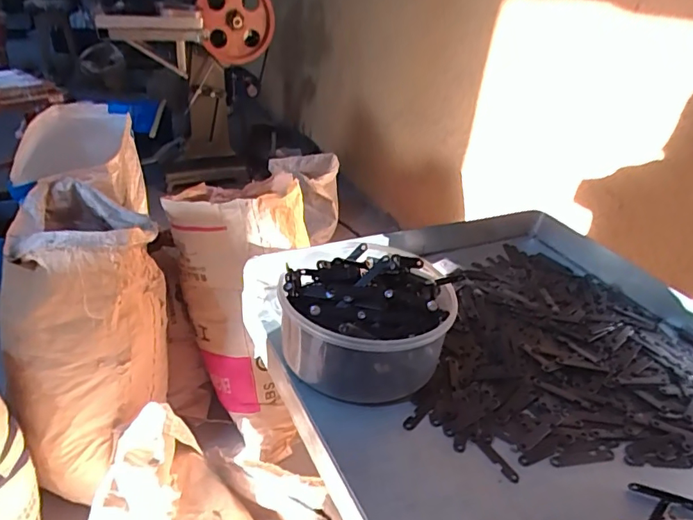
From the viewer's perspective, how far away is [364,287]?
0.409 meters

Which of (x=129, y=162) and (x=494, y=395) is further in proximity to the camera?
(x=129, y=162)

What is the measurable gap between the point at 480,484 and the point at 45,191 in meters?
1.203

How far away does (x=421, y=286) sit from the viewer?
424mm

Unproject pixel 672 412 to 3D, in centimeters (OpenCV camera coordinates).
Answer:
(26.9, 12.6, 41.5)

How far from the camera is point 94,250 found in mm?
940

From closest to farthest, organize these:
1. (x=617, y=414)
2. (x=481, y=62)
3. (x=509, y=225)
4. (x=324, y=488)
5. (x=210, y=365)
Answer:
(x=617, y=414) < (x=509, y=225) < (x=324, y=488) < (x=210, y=365) < (x=481, y=62)

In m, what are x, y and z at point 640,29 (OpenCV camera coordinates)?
(0.812, -0.635, 1.388)

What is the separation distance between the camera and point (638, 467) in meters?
0.372

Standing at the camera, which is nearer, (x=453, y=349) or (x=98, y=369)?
(x=453, y=349)

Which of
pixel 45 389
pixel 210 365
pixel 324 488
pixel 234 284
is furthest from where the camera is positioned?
pixel 210 365

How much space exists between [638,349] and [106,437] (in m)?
1.017

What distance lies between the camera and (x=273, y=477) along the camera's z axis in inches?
37.80

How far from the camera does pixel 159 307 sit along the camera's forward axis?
1133mm

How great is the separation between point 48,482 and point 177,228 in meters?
0.616

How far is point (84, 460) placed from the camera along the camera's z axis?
41.56 inches

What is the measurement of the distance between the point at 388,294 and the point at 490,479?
15.1 centimetres

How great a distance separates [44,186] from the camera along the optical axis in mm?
1186

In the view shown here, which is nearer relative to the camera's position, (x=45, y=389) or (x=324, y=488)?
(x=324, y=488)

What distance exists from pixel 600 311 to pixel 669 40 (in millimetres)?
1215

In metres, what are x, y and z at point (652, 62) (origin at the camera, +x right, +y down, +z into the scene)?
(0.887, -0.572, 1.456)

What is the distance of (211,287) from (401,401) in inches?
36.91

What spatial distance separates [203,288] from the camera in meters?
1.272
